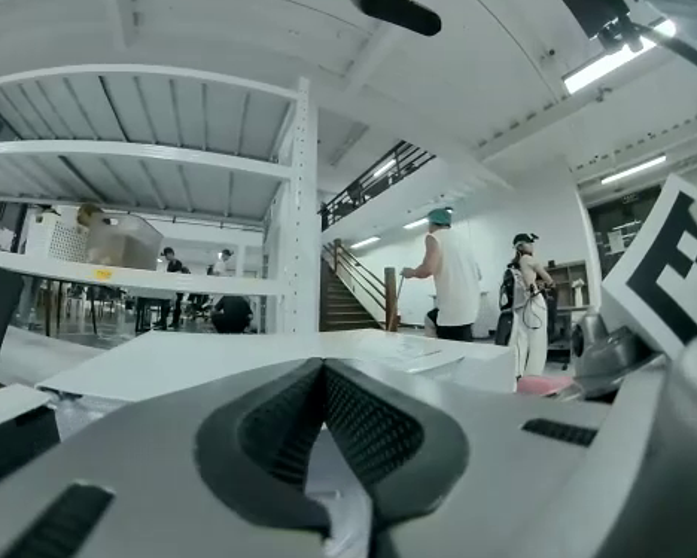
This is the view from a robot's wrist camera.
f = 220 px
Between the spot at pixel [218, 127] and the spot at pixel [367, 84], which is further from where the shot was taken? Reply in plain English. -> For the spot at pixel [367, 84] versus the spot at pixel [218, 127], the deeper object is the spot at pixel [367, 84].
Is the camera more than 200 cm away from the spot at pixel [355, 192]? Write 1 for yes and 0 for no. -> 1
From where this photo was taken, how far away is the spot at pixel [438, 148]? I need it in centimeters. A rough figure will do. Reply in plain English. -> The camera is separated from the spot at pixel [438, 148] by 227 cm.
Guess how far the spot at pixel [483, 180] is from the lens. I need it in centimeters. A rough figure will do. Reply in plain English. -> The spot at pixel [483, 180] is at a depth of 345 cm.
